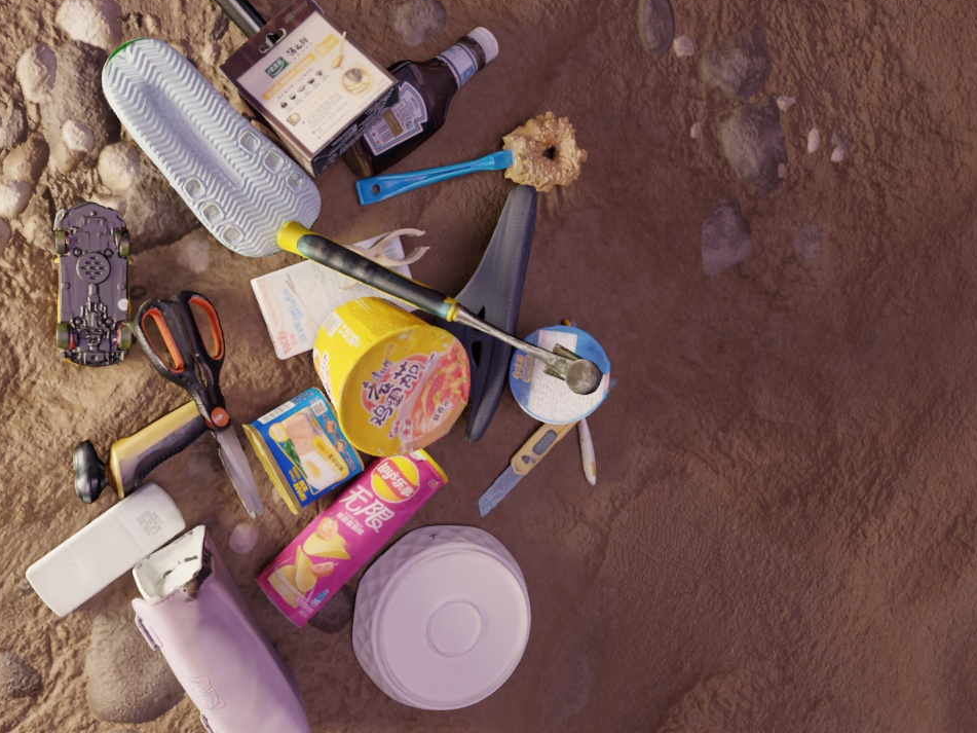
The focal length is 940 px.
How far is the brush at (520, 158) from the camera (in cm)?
98.1
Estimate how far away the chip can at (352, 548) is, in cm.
95.6
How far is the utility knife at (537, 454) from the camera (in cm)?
103.6
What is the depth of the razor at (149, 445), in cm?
90.1
